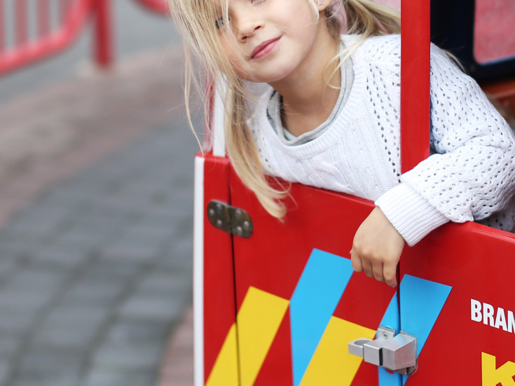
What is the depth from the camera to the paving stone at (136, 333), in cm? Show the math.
Opposite edges: (106, 333), (169, 334)
True size across the line of sight ~ 18.3 cm
Size in the image = sqrt((169 - 106)**2 + (334 - 333)**2) = 63 px
Focal length ~ 1240 px
Depth = focal length * true size / size in the image = 1240 * 18.3 / 63 = 360.2 cm
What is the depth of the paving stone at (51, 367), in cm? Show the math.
Opposite edges: (18, 365), (89, 365)
True size across the line of sight ~ 19.5 cm
Size in the image = 89 - 18 = 71 px
Depth = focal length * true size / size in the image = 1240 * 19.5 / 71 = 340.6 cm
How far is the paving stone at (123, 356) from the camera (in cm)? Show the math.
Opposite edges: (93, 357), (162, 358)
True size across the line of sight ~ 19.2 cm
Size in the image = sqrt((162 - 93)**2 + (358 - 357)**2) = 69 px
Depth = focal length * true size / size in the image = 1240 * 19.2 / 69 = 345.0 cm
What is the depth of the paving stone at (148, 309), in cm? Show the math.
Opposite edges: (119, 308), (184, 309)
True size across the line of sight ~ 19.5 cm
Size in the image = sqrt((184 - 119)**2 + (309 - 308)**2) = 65 px
Depth = focal length * true size / size in the image = 1240 * 19.5 / 65 = 372.0 cm
